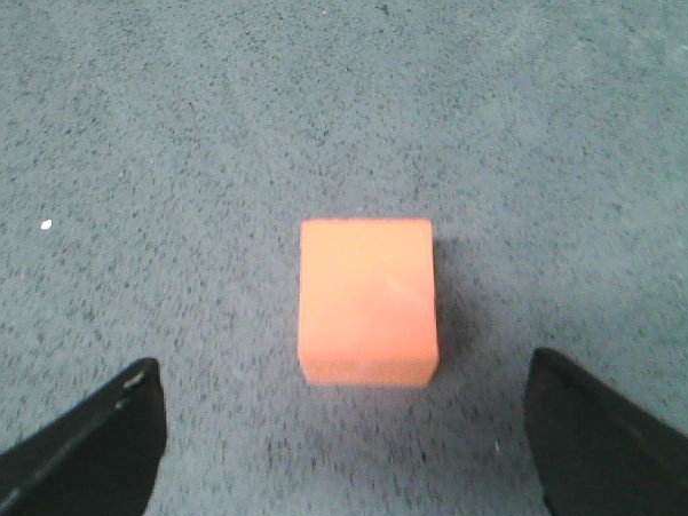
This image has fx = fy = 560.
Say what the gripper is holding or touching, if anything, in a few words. Nothing.
Report the depth value at the orange cube at (366, 300). Measure in metres. Use a full sentence. The orange cube at (366, 300) lies at roughly 0.240 m from the camera.
Could you estimate how far the surface at (56, 411) is from the camera? Measure in metres. Use a full sentence. The distance from the camera to the surface at (56, 411) comes out to 0.284 m.
what's the real distance the surface at (298, 395) to the surface at (416, 364)
Measure in metres. Use a full sentence. The distance separating the surface at (298, 395) and the surface at (416, 364) is roughly 0.075 m.
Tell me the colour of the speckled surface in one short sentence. The speckled surface is grey.
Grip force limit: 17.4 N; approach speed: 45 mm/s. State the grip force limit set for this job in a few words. 17.4 N
Please give distance of the orange cube at (366, 300) from the surface at (56, 411). Measure in metres. Use a full sentence. The distance of the orange cube at (366, 300) from the surface at (56, 411) is about 0.169 m.
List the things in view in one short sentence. An orange cube, a speckled grey surface, a small white speck and two black gripper fingers are in view.
